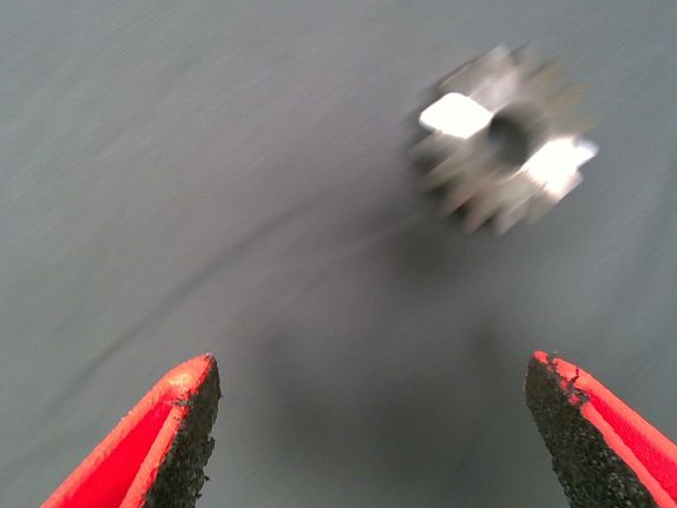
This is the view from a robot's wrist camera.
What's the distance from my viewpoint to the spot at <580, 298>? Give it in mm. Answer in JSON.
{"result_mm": 145}
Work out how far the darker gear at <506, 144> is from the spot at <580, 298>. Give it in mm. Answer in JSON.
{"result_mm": 63}
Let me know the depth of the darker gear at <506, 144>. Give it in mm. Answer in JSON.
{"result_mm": 115}
